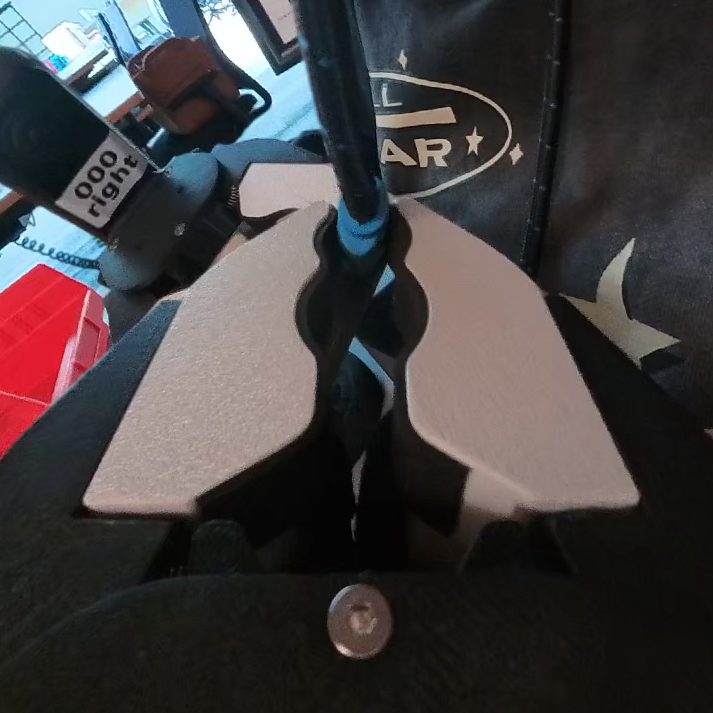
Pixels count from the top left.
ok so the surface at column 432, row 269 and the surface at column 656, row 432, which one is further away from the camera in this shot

surface at column 432, row 269

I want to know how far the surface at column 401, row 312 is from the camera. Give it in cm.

10.5

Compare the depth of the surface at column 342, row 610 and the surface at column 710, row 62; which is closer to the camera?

surface at column 342, row 610

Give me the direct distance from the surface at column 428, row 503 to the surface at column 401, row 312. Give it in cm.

3.9

